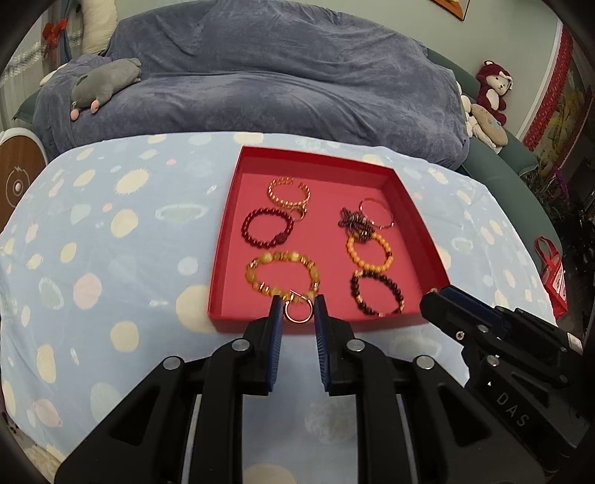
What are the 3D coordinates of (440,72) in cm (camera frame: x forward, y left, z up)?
(92.5, -89.3, 106.3)

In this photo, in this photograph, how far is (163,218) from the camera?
25.6 centimetres

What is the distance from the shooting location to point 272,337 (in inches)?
3.38

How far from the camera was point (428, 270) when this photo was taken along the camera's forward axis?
0.808 feet

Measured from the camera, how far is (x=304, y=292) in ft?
0.760

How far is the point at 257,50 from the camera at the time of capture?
844mm

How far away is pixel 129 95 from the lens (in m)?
0.626

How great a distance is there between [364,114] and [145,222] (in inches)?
35.28

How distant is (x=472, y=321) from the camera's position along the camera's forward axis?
9.4 cm

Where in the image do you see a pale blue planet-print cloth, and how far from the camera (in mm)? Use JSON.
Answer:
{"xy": [111, 261], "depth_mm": 204}

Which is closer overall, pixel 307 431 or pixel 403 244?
pixel 307 431

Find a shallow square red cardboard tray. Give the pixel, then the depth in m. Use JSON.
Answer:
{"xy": [421, 231], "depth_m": 0.266}

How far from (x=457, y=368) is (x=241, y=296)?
26.9 cm

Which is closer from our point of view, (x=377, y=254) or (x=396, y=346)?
(x=396, y=346)

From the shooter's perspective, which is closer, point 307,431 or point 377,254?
point 307,431

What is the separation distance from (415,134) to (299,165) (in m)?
0.854

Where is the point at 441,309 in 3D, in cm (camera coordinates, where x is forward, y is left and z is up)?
(11.5, -8.7, -4.1)

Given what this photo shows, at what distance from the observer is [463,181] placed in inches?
19.94

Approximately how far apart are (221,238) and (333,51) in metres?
1.253
